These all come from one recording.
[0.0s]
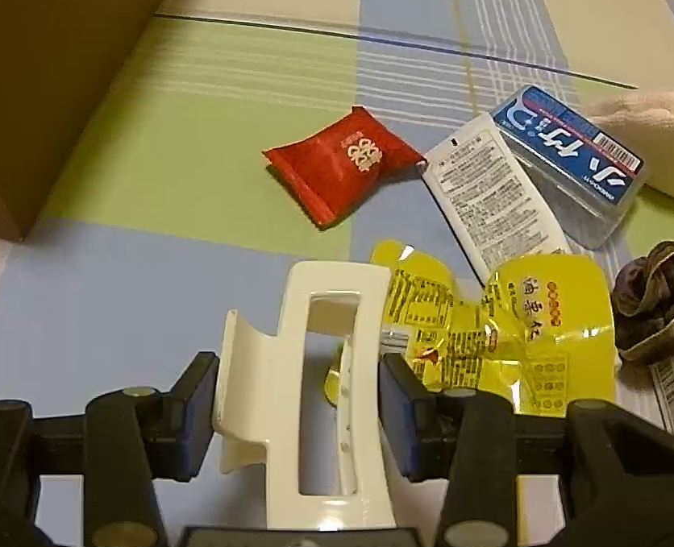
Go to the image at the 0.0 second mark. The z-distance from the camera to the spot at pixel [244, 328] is 154 millimeters.
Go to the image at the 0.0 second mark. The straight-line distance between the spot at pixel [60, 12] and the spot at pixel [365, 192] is 162 millimeters.
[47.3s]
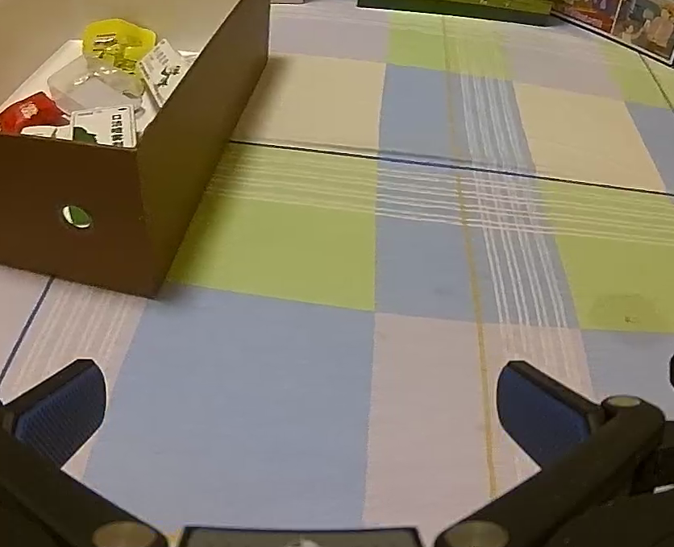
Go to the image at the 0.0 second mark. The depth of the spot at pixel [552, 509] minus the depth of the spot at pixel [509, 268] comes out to -41 millimeters.
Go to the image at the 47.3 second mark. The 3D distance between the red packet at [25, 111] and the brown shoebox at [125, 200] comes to 247 millimeters.
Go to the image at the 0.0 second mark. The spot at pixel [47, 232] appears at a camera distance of 245 millimeters.
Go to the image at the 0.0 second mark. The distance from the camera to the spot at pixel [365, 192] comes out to 284 millimeters.
